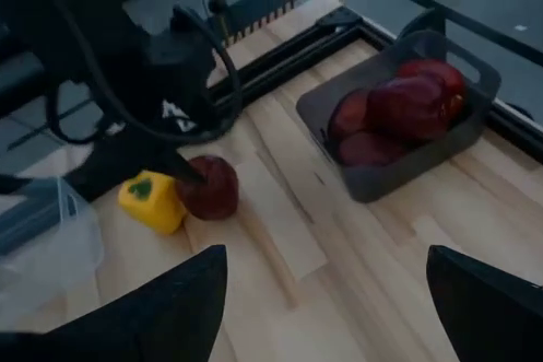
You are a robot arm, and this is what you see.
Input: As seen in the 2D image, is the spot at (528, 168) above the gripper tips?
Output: yes
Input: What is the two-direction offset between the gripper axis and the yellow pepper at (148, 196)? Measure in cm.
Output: left by 19.1 cm / down by 9.0 cm
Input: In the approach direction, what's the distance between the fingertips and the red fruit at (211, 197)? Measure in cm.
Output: roughly 28.6 cm
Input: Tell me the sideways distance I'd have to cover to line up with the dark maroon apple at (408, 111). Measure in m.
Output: right by 0.100 m
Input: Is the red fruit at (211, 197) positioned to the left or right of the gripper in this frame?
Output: left
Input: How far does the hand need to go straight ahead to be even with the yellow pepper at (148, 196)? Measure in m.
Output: roughly 0.305 m
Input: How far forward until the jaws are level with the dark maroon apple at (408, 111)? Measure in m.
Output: roughly 0.270 m
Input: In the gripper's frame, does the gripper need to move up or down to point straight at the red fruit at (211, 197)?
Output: down
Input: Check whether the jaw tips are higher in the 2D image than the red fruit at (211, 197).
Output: no
